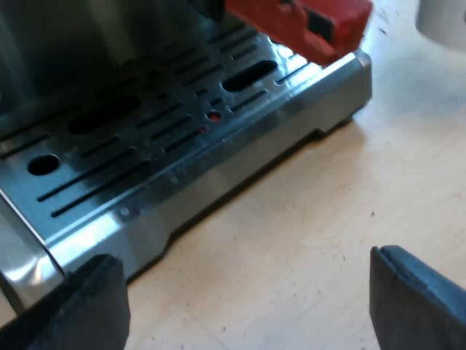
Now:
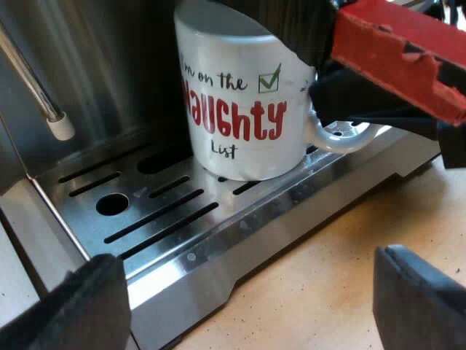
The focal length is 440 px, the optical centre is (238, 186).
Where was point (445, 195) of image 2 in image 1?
[364, 147]
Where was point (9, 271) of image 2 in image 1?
out of view
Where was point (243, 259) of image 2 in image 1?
[175, 211]
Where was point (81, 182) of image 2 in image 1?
[12, 144]
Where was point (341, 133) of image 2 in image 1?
[267, 92]
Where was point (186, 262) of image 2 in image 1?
[120, 215]
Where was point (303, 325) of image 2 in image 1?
[234, 269]
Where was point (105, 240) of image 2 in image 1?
[39, 200]
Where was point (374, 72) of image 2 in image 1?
[260, 24]
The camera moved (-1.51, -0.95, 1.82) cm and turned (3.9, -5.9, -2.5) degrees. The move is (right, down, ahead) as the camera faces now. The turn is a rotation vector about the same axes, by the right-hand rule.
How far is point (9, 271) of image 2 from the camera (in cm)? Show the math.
Same point in image 1: out of view, so can't triangulate
Depth by eye ≈ 24.2 cm
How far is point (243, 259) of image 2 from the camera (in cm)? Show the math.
Same point in image 1: (175, 211)
Lens distortion: small
Without the rotation = (175, 211) rotated by (-3.9, 5.9, 2.5) degrees = (219, 239)
Disparity in x = 219 - 243 = -24 px
Pixels from centre = 219 - 238 = -19 px
Depth = (focal length × move right - pixels from centre × move ahead) / disparity = (440 × (-1.51) - (-19) × 1.82) / (-24) = (-664.4 - (-34.58)) / (-24) = -629.82 / (-24) = 26.2 cm
